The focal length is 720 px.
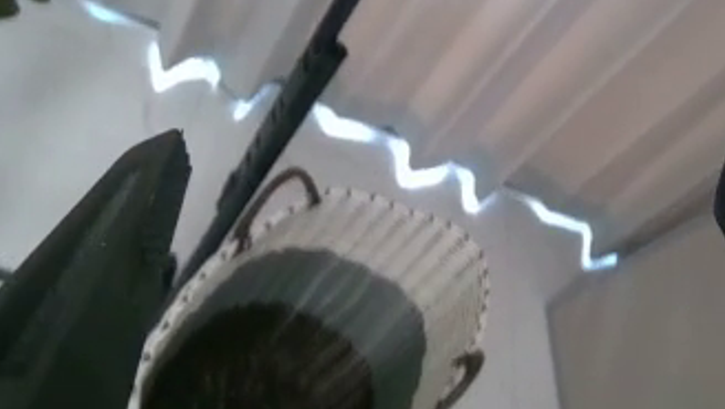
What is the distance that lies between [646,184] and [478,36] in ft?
2.091

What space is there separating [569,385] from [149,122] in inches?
41.61

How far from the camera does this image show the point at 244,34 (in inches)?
58.80

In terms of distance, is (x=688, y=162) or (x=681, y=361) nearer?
(x=681, y=361)

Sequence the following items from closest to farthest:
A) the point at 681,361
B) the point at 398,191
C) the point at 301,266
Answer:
the point at 301,266 → the point at 681,361 → the point at 398,191

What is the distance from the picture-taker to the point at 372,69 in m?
1.582

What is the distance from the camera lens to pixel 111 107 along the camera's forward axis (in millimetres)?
1434

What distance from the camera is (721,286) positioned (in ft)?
4.382

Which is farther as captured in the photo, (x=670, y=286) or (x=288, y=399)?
(x=670, y=286)

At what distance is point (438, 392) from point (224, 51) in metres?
0.951

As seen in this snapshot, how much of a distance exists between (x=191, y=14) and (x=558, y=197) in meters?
1.023

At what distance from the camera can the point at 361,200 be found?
98.4 cm

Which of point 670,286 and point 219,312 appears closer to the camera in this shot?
point 219,312

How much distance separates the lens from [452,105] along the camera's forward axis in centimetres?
161.7

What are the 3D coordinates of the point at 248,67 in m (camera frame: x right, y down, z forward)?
(-0.241, -0.295, 1.530)

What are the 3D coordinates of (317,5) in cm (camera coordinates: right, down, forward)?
(-9.1, -40.6, 144.3)

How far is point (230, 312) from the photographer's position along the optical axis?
1.137 m

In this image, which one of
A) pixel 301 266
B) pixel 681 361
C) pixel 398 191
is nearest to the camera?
pixel 301 266

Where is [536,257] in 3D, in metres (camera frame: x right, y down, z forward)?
(0.438, 0.132, 1.787)

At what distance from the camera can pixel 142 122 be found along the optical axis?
57.05 inches

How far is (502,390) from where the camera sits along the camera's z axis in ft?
4.948

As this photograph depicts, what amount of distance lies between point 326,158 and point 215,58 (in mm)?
325

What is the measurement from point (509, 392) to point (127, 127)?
0.954 meters
